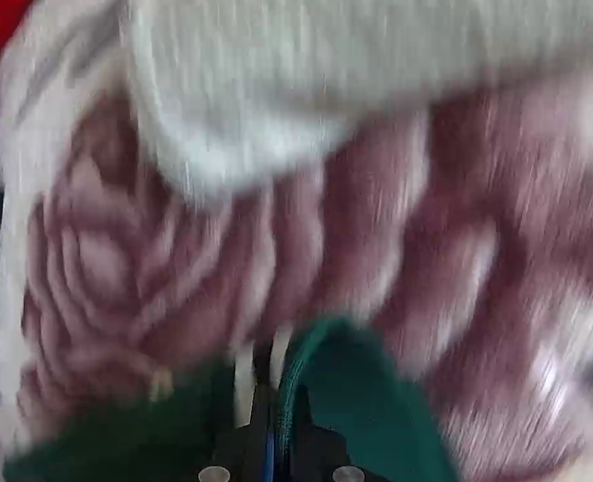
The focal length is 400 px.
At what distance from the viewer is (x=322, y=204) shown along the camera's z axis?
0.20 m

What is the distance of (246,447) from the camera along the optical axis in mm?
83

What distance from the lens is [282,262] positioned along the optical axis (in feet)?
0.68

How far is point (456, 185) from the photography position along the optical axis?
0.17 meters

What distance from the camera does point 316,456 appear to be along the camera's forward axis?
82mm

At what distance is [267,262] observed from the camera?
210mm

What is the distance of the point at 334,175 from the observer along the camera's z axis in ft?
0.63

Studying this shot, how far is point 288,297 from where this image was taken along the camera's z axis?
0.20m
